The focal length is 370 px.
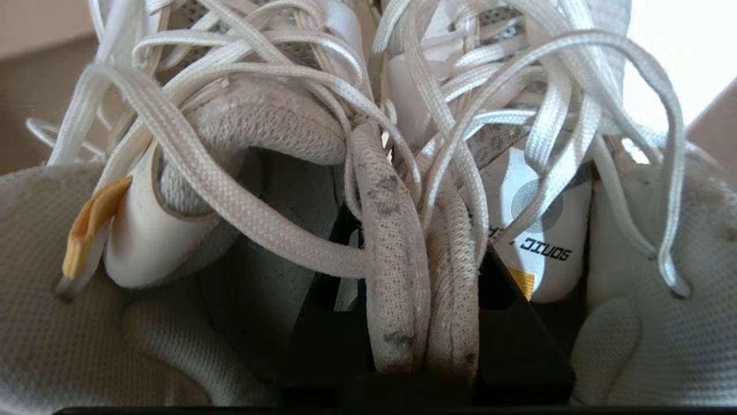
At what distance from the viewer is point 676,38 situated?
361 millimetres

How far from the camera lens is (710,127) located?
0.414 m

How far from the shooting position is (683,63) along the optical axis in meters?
0.378
